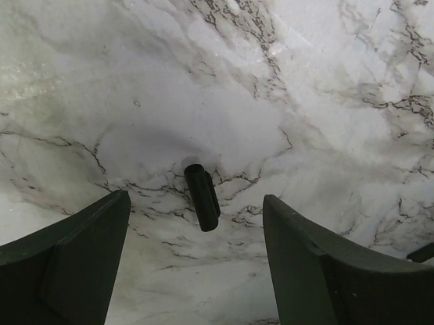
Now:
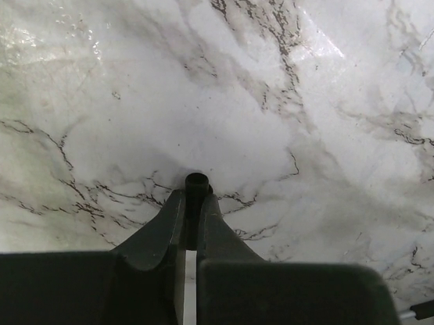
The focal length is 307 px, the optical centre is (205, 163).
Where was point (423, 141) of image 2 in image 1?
[387, 104]
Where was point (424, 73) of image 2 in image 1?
[376, 49]
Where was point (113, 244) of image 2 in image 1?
[145, 237]
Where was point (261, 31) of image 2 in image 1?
[245, 35]
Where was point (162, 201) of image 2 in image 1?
[182, 190]
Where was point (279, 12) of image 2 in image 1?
[257, 18]
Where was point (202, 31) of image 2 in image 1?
[199, 41]
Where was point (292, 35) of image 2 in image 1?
[269, 34]
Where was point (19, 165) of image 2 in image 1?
[61, 175]
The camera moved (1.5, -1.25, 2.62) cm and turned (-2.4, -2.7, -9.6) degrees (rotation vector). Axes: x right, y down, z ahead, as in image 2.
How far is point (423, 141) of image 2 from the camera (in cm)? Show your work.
Same point in image 1: (387, 104)
Lens distortion: small
Without the rotation = (387, 104) rotated by (2.4, 2.7, 9.6) degrees = (417, 122)
Disparity in y = 122 - 141 = -19 px
Pixels from centre = 122 - 163 = -41 px
Depth = (focal length · move down - pixels from centre · move ahead) / disparity = (307 · (-1.25) - (-41) · 2.62) / (-19) = (-383.75 - (-107.42)) / (-19) = -276.33 / (-19) = 14.5 cm
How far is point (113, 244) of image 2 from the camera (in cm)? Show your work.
Same point in image 1: (145, 237)
Lens distortion: small
Without the rotation = (145, 237) rotated by (2.4, 2.7, 9.6) degrees = (150, 213)
Disparity in x = 150 - 113 = 37 px
Pixels from centre = 150 - 205 = -55 px
Depth = (focal length · move right - pixels from centre · move ahead) / disparity = (307 · 1.5 - (-55) · 2.62) / 37 = (460.5 - (-144.1)) / 37 = 604.6 / 37 = 16.3 cm
